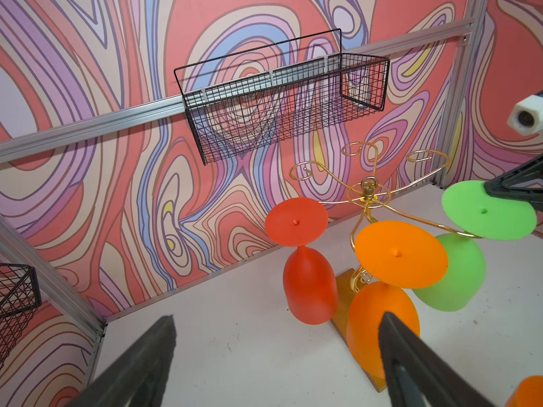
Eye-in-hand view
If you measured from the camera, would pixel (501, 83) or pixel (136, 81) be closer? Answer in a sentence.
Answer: It looks like pixel (136, 81) is nearer.
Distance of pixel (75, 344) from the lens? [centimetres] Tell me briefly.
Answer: 58.1 centimeters.
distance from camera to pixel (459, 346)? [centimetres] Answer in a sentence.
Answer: I'd estimate 43.4 centimeters.
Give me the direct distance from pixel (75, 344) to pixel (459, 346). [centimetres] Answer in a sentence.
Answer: I'd say 86.9 centimeters.
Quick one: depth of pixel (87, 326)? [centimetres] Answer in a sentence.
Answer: The camera is 62.3 centimeters from pixel (87, 326).
